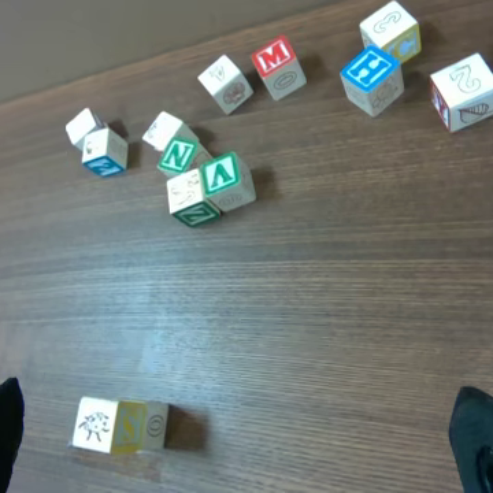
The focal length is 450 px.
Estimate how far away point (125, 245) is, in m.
0.390
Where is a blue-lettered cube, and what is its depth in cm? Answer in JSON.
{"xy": [373, 70], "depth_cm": 30.6}
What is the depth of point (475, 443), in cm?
8.5
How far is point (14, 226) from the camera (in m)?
0.467
